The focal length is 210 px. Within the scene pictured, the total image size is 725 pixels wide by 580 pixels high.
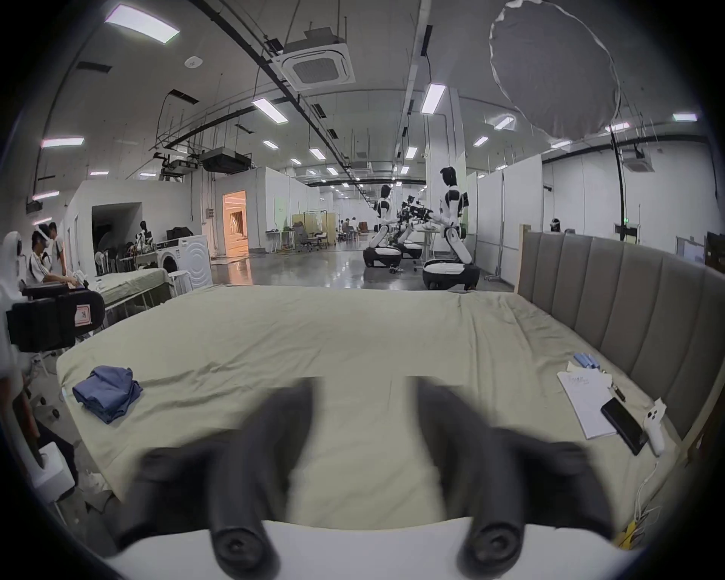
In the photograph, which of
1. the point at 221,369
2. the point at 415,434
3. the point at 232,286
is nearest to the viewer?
the point at 415,434

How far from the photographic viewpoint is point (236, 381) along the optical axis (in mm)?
401

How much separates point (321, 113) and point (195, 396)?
8537 mm

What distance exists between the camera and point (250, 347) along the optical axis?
541 millimetres

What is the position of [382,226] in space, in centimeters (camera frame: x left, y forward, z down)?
(-37.0, 386.3, -118.0)

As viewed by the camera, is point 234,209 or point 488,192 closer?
point 488,192

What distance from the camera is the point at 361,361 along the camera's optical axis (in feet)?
1.660

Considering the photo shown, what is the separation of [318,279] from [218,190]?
664.1 cm

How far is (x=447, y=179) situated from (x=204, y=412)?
2.904m

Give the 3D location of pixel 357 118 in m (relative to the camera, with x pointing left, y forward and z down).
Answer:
(0.191, 6.079, -6.164)

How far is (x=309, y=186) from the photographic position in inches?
302.68

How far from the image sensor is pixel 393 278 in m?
3.326

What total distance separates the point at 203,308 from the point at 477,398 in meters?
1.090

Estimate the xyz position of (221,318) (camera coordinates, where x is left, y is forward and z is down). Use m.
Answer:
(0.557, 0.726, 0.111)

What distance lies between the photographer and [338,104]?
17.596ft

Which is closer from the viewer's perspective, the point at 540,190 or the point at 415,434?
the point at 415,434

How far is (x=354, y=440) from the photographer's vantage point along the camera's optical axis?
290mm

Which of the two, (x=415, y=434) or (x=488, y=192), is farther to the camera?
(x=488, y=192)

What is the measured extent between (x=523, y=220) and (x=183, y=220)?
9.046 m

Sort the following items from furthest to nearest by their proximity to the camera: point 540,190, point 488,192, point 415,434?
point 488,192 > point 540,190 > point 415,434

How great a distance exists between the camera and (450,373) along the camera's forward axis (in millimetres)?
442

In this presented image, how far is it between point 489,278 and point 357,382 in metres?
3.370

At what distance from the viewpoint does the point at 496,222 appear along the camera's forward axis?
2.974 m
